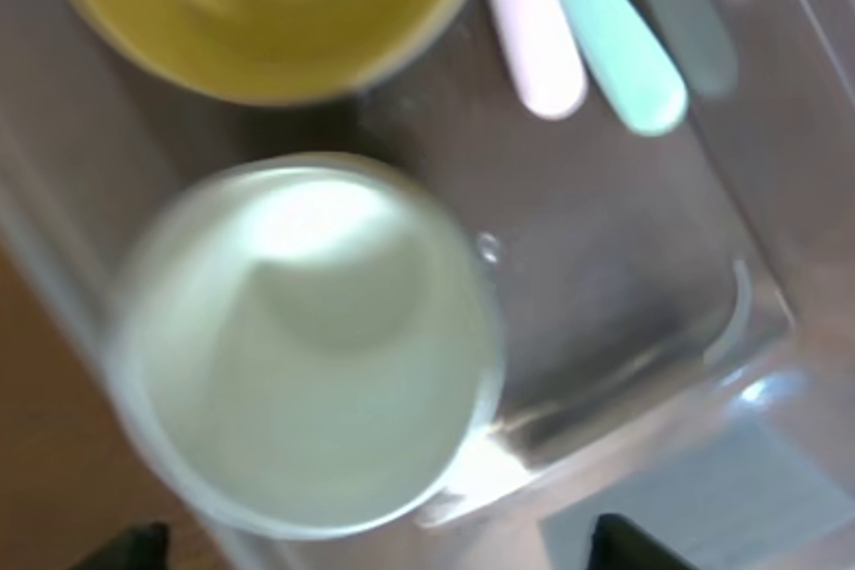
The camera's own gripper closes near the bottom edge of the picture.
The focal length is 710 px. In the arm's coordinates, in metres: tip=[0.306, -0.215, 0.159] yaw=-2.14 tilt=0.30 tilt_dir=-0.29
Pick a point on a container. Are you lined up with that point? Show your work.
Container: pixel (778, 345)
Spot straight below the gripper: (380, 421)
Gap right in the image: about 0.136 m
Gap up in the image: about -0.004 m
Image right, in the arm's axes = (cos(yaw), sin(yaw)) = (cos(-2.14), sin(-2.14)) = (-0.539, -0.842)
Image up, in the arm's axes = (-sin(yaw), cos(yaw)) = (0.842, -0.539)
Move = gap right * image right + gap up * image up = 0.136 * (-0.539, -0.842) + (-0.004) * (0.842, -0.539) = (-0.077, -0.112) m
Goal = tip + move = (0.306, -0.215) + (-0.077, -0.112) = (0.229, -0.327) m
Length of the move = sqrt((-0.077)^2 + (-0.112)^2) = 0.136 m
Lined up (within 0.02 m)? 0.136 >= 0.02, so no
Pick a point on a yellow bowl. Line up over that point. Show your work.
Yellow bowl: pixel (273, 7)
Spot straight below the gripper: (380, 421)
Gap right in the image: about -0.041 m
Gap up in the image: about 0.105 m
Image right, in the arm's axes = (cos(yaw), sin(yaw)) = (cos(-2.14), sin(-2.14)) = (-0.539, -0.842)
Image up, in the arm's axes = (-sin(yaw), cos(yaw)) = (0.842, -0.539)
Move = gap right * image right + gap up * image up = -0.041 * (-0.539, -0.842) + 0.105 * (0.842, -0.539) = (0.111, -0.022) m
Goal = tip + move = (0.306, -0.215) + (0.111, -0.022) = (0.417, -0.237) m
Length of the move = sqrt(0.111^2 + (-0.022)^2) = 0.113 m
Already lined up (within 0.02 m)? 0.113 >= 0.02, so no
